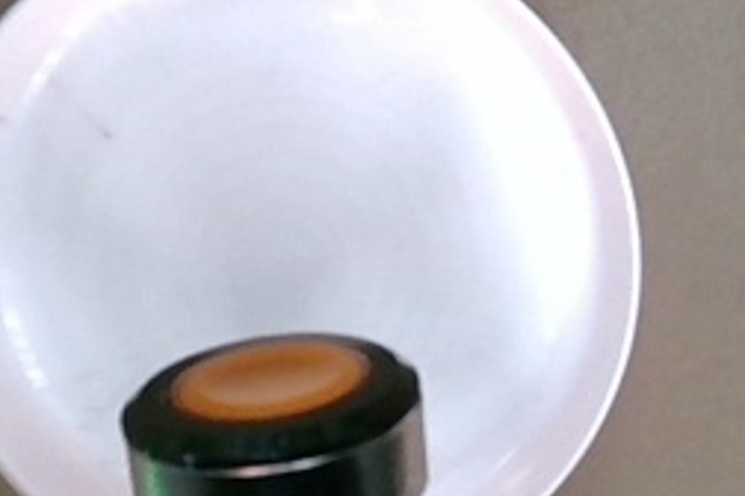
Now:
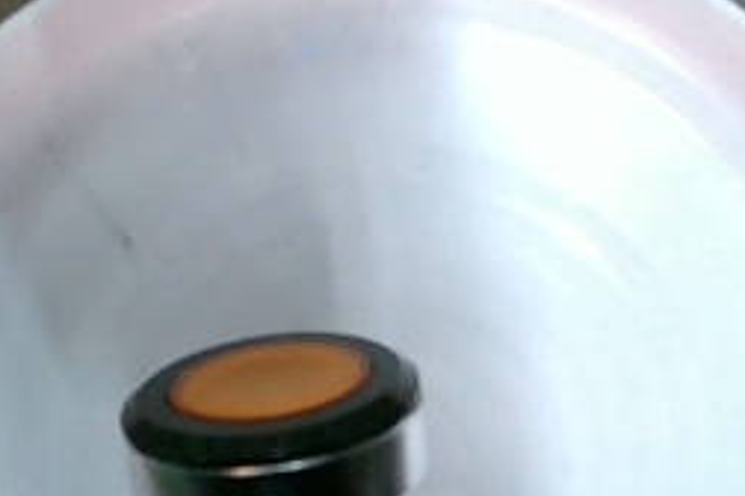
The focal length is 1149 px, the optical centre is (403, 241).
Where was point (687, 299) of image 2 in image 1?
[447, 122]
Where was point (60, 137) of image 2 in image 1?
[56, 74]
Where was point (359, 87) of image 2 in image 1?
[223, 19]
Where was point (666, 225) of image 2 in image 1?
[424, 77]
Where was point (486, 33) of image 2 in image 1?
out of view
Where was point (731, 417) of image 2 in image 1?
[490, 194]
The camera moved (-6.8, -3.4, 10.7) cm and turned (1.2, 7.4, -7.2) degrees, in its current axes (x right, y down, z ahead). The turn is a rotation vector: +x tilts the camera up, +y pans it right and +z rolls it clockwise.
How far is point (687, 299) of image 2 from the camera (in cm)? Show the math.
Match in image 1: (447, 122)
Lens distortion: small
Without the rotation = (447, 122) rotated by (-1.2, -7.4, 7.2) degrees = (312, 143)
Parallax in x = 312 - 687 = -375 px
Pixels from centre = 312 - 403 = -91 px
Depth = (focal length * move right - pixels from centre * move ahead) / parallax = (1149 * (-6.8) - (-91) * 10.7) / (-375) = (-7813.2 - (-973.7)) / (-375) = -6839.5 / (-375) = 18.2 cm
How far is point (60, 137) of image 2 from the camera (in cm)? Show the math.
Match in image 1: (56, 74)
Lens distortion: small
Without the rotation = (56, 74) rotated by (-1.2, -7.4, 7.2) degrees = (-88, 37)
Parallax in x = -88 - 60 = -148 px
Pixels from centre = -88 - 403 = -491 px
Depth = (focal length * move right - pixels from centre * move ahead) / parallax = (1149 * (-6.8) - (-491) * 10.7) / (-148) = (-7813.2 - (-5253.7)) / (-148) = -2559.5 / (-148) = 17.3 cm
